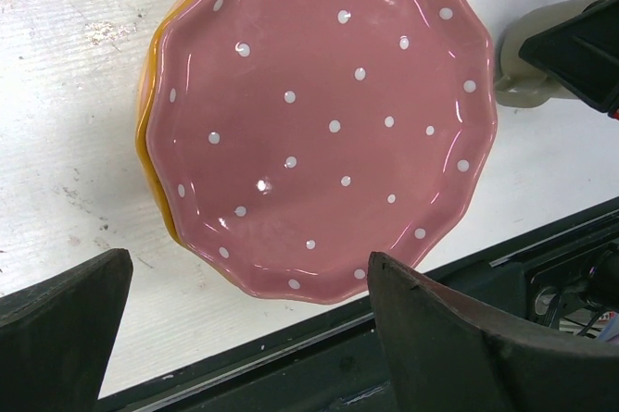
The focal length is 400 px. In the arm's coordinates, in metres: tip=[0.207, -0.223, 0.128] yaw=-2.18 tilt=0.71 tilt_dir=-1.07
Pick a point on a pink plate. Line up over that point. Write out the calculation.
Pink plate: pixel (322, 126)
Going straight down, the gripper lands at: (205, 210)
Error right in the picture ≈ 0.066 m
Error up in the picture ≈ 0.044 m
Picture right, in the arm's axes = (cos(yaw), sin(yaw)) = (cos(-2.18), sin(-2.18)) = (-0.572, -0.820)
Picture up, in the arm's axes = (-sin(yaw), cos(yaw)) = (0.820, -0.572)
Move = error right × picture right + error up × picture up = 0.066 × (-0.572, -0.820) + 0.044 × (0.820, -0.572) = (-0.002, -0.079) m
Target = tip + move = (0.207, -0.223) + (-0.002, -0.079) = (0.205, -0.302) m
Length of the move = √((-0.002)² + (-0.079)²) = 0.079 m
Already lined up (within 0.02 m)? 0.079 ≥ 0.02, so no
